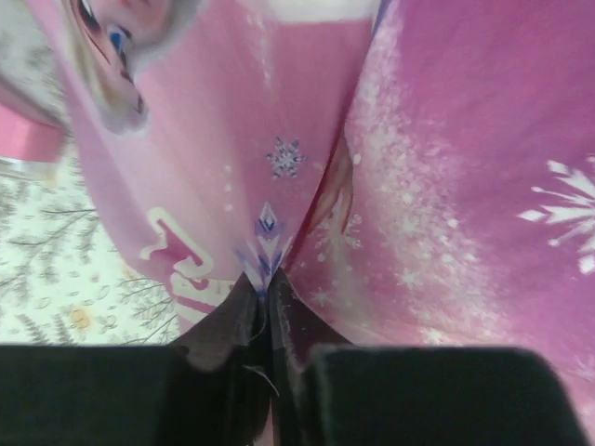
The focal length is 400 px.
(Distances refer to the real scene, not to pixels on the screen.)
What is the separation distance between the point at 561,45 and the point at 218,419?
0.243 meters

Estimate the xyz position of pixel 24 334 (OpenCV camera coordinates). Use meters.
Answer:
(-0.183, 0.075, 0.253)

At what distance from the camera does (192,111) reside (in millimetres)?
189

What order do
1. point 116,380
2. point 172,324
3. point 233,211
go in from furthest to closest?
1. point 172,324
2. point 233,211
3. point 116,380

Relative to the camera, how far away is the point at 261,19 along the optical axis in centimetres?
19.9

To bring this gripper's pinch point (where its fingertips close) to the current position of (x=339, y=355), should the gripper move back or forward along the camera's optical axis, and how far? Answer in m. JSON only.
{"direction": "back", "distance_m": 0.115}

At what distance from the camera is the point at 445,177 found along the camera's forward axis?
0.719 ft

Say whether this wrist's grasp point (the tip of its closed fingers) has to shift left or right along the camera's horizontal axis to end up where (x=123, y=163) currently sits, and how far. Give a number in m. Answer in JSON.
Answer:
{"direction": "left", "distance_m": 0.075}

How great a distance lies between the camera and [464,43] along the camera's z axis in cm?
21.9

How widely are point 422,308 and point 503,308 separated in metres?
0.040

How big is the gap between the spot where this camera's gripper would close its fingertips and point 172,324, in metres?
0.123

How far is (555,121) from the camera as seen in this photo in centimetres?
21.0

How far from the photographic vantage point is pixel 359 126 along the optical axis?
224 millimetres

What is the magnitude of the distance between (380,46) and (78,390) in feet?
0.750

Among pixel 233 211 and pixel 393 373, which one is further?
pixel 233 211

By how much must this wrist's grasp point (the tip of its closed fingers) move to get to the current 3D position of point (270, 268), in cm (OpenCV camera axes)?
(0.3, -0.4, -0.8)

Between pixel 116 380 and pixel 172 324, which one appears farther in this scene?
pixel 172 324

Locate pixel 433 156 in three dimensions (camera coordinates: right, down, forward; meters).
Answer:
(0.072, -0.035, 0.220)

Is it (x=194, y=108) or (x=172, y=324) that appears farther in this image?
(x=172, y=324)

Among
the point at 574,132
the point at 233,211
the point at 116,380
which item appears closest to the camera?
the point at 116,380

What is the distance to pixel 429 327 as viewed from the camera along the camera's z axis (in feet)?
0.721

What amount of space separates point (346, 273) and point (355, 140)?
73 mm

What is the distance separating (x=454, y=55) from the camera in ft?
0.722

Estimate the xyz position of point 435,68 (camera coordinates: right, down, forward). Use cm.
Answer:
(7.3, -8.3, 22.1)

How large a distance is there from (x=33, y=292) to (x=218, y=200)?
167 mm

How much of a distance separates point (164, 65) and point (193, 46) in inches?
0.66

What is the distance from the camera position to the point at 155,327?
0.801 feet
